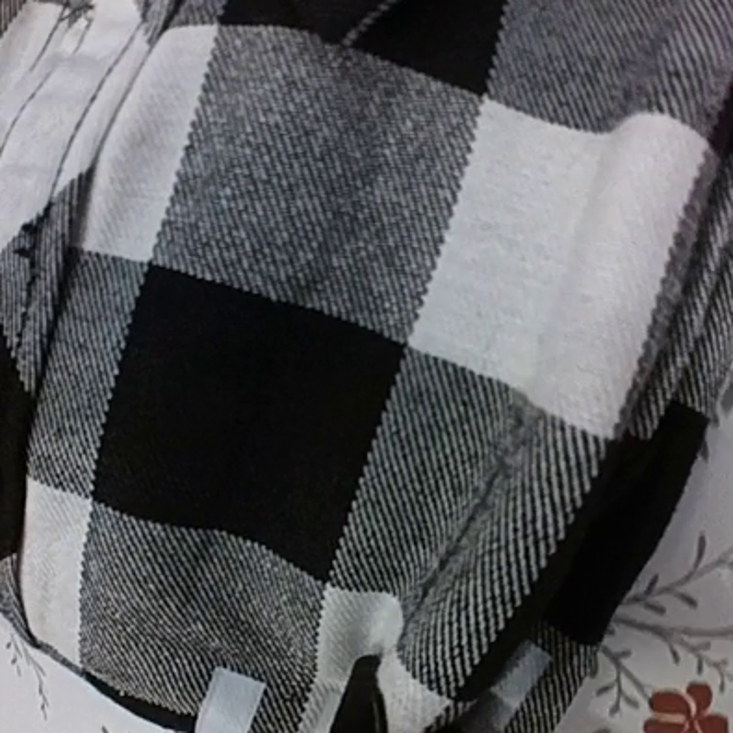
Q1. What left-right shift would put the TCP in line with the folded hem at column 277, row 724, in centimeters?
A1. 2 left

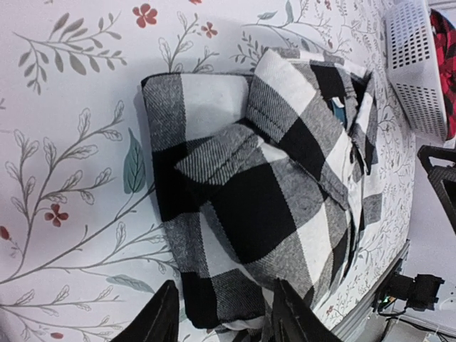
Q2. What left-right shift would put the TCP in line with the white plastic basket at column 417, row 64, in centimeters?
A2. 32 right

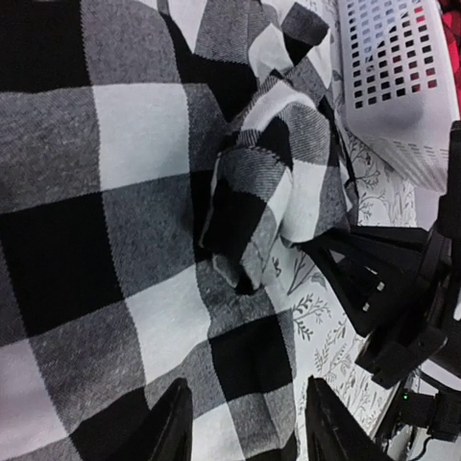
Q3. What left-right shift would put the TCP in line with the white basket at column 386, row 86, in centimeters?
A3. 11 right

